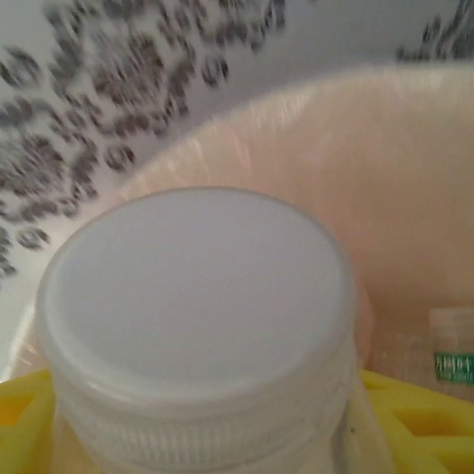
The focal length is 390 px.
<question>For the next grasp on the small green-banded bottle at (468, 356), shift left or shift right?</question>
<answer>Right</answer>
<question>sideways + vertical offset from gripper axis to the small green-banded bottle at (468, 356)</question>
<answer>162 mm right, 106 mm down</answer>
